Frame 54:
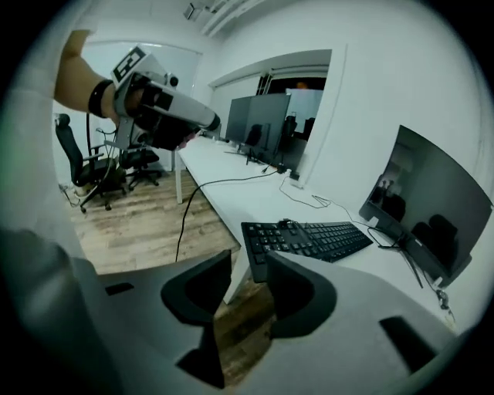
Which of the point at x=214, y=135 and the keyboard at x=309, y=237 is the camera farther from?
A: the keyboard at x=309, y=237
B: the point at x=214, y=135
B
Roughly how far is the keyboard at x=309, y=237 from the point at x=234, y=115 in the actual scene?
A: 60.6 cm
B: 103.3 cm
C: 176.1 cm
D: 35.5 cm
B
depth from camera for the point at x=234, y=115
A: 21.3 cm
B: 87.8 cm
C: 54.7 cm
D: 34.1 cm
B
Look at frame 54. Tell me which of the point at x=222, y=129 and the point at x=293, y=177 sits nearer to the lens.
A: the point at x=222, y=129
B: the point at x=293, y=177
B
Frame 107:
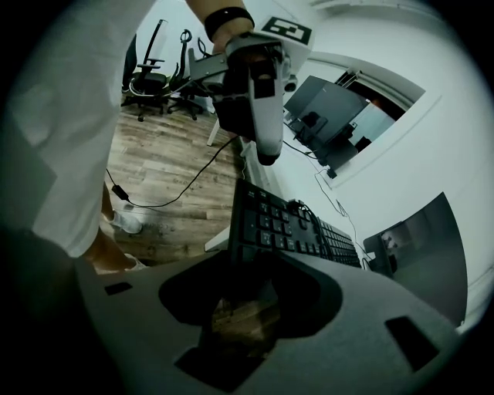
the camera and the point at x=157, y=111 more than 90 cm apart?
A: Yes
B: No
A
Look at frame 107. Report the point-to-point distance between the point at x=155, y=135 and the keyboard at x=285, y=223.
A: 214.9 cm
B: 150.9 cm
B
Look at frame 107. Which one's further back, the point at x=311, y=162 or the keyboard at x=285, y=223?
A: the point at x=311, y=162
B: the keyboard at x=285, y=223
A
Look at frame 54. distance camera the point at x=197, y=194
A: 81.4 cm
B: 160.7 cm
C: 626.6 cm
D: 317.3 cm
B
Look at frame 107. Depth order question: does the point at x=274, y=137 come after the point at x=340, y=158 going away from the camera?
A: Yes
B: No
B
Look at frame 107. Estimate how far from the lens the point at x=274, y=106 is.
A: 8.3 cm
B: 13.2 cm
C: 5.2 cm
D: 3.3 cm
A
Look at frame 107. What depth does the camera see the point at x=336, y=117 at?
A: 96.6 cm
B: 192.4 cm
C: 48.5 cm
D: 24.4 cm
C
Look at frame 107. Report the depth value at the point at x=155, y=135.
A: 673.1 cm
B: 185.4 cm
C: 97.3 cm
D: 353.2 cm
C
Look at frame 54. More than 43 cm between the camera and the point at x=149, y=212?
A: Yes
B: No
A
